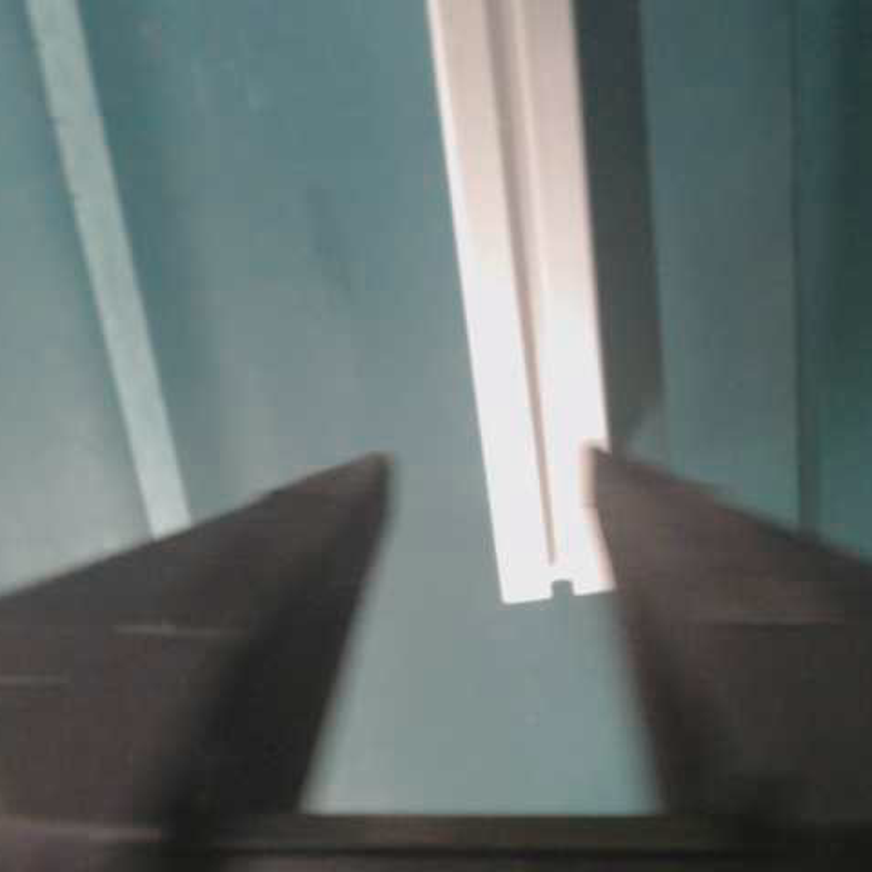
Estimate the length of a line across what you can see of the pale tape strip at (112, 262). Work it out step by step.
Actual size: about 1.2 cm
Endpoints: (88, 268), (131, 259)
Size in the image = sqrt((131 - 88)^2 + (268 - 259)^2) = 44 px
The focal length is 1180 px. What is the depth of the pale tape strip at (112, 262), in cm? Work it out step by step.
Distance from the camera = focal length * actual size / size in the image = 1180 * 1.2 / 44 = 32.2 cm
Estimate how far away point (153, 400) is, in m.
0.325
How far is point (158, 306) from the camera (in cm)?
31.5
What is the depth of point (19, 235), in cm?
30.7
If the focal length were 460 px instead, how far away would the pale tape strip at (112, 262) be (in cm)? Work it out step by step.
Distance from the camera = focal length * actual size / size in the image = 460 * 1.2 / 44 = 12.5 cm
